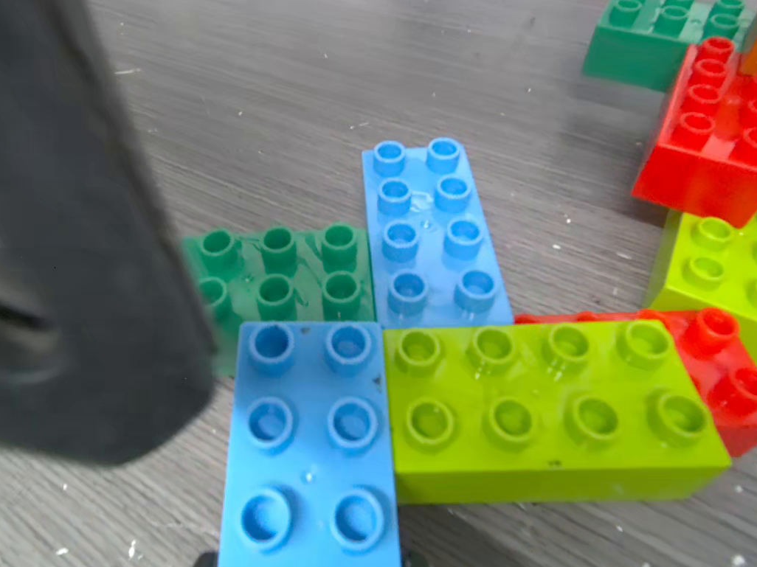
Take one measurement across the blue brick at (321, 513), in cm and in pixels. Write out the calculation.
True span ≈ 2.9 cm
Opposite edges: (223, 513), (395, 513)
Apparent span = 395 - 223 = 172 px
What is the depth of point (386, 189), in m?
0.142
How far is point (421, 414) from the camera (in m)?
0.096
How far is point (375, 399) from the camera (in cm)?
9.3
